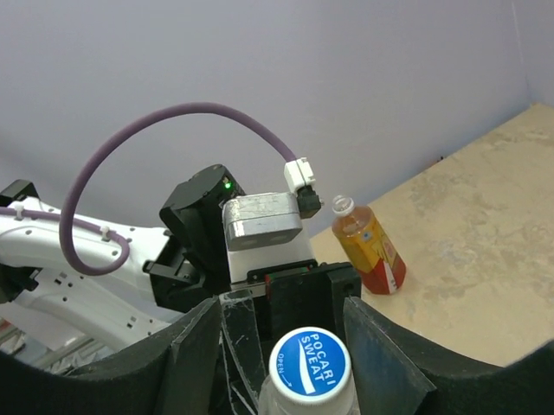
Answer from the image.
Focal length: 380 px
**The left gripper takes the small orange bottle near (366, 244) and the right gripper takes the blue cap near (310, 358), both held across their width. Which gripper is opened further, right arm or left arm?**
Left arm

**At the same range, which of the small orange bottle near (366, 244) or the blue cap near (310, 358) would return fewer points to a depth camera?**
The blue cap

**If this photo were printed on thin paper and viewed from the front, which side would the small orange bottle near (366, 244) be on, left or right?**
Right

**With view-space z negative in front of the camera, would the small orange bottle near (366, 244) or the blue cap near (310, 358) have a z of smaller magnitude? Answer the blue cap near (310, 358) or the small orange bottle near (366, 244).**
The blue cap

